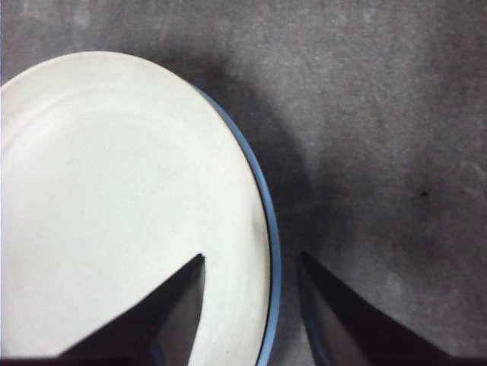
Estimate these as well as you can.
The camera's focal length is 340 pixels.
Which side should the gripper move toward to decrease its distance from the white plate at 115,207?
Left.
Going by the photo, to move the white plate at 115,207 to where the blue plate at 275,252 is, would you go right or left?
Right.
